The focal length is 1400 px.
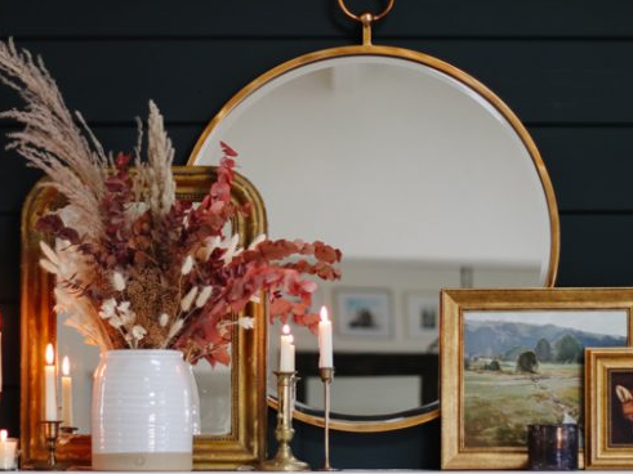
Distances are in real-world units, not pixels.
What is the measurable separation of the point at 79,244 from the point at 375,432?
25.8 inches

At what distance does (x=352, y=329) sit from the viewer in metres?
2.59

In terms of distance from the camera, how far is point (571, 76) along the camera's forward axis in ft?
8.79

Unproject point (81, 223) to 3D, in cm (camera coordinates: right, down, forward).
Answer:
(-40, -2, 237)

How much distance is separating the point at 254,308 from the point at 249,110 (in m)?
0.39

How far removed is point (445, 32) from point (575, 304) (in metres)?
0.58

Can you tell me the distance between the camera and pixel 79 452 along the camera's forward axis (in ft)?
8.22

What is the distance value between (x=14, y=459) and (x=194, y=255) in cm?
47

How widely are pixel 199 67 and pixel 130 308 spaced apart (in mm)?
574

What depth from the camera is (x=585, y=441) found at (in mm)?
2396

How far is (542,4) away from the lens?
2695mm

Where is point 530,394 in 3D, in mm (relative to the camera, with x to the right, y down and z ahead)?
(384, 283, 2513)

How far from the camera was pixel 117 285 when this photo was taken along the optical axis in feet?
7.53

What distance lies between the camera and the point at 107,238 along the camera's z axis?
2.33 meters

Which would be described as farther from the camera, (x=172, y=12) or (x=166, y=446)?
(x=172, y=12)

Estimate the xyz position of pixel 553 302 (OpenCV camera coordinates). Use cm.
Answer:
(43, 12, 252)

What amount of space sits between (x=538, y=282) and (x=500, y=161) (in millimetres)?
238

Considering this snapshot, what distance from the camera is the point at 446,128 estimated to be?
8.68 feet

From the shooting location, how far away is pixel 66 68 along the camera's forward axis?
8.84 feet
